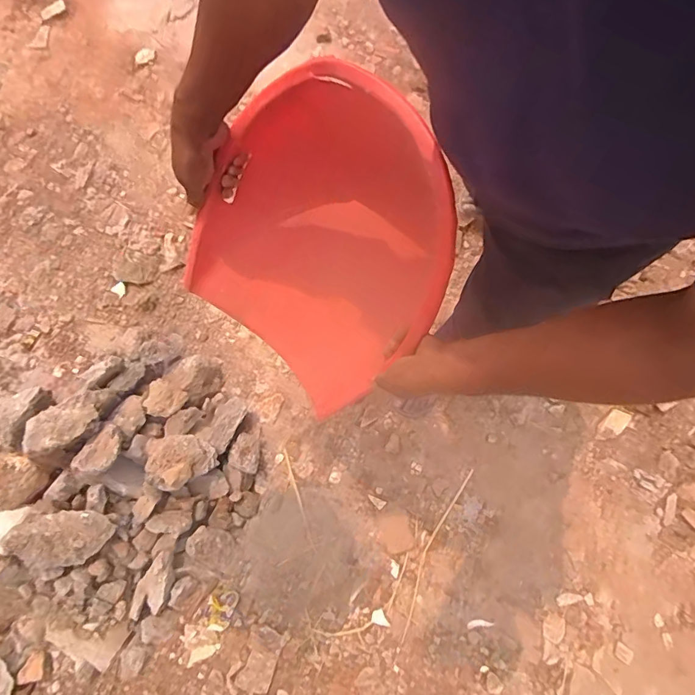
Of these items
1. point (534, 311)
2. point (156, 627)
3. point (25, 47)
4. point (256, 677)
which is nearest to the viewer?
point (156, 627)

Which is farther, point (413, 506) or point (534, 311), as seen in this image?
point (413, 506)

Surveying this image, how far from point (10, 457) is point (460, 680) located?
3.889 ft

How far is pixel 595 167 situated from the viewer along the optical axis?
0.822 feet

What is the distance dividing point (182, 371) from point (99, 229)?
125.2cm

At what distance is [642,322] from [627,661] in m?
1.25

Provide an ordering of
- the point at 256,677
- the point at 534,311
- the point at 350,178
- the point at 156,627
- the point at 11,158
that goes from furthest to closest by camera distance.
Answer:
1. the point at 11,158
2. the point at 256,677
3. the point at 350,178
4. the point at 534,311
5. the point at 156,627

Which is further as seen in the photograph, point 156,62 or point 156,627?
point 156,62

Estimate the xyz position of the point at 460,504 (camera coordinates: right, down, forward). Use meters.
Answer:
(0.314, 0.436, 1.291)

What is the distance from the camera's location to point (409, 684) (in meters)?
1.20

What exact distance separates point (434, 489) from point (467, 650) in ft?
1.33

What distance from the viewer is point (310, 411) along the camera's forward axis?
1389 mm

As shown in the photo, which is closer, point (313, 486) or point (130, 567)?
point (130, 567)

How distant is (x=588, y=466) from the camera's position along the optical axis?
1.29 m

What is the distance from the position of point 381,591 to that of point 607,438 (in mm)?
748

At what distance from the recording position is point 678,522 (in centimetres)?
123.9

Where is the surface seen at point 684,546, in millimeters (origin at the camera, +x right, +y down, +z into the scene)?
(890, 525, 1226)

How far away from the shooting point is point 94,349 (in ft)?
4.92

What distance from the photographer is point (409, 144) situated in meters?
0.72

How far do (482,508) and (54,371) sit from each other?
1.37m

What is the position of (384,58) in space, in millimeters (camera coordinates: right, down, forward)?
(138, -1066, 1716)

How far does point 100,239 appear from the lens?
1.61 metres

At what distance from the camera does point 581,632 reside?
1.19 meters
